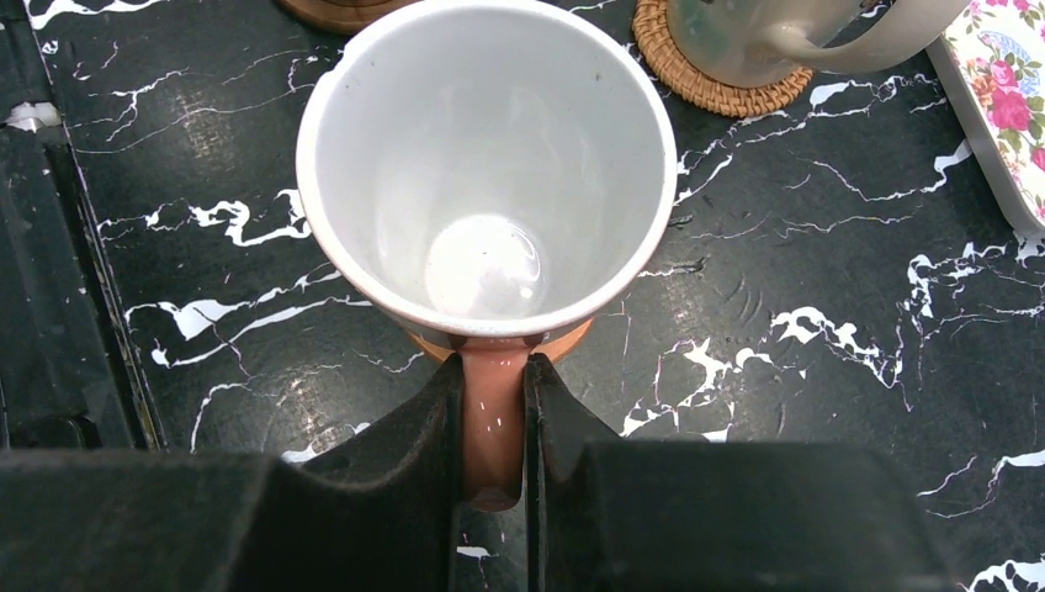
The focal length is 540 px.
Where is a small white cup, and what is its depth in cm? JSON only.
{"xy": [488, 154], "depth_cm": 15.4}
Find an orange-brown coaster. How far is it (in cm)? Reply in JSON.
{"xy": [735, 101], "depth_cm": 25.7}
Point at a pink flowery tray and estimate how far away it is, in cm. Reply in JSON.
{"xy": [988, 52], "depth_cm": 28.9}
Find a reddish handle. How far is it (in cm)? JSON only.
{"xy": [494, 357], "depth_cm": 12.3}
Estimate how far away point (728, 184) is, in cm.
25.3
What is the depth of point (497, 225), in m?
0.168
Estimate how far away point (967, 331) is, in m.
0.253
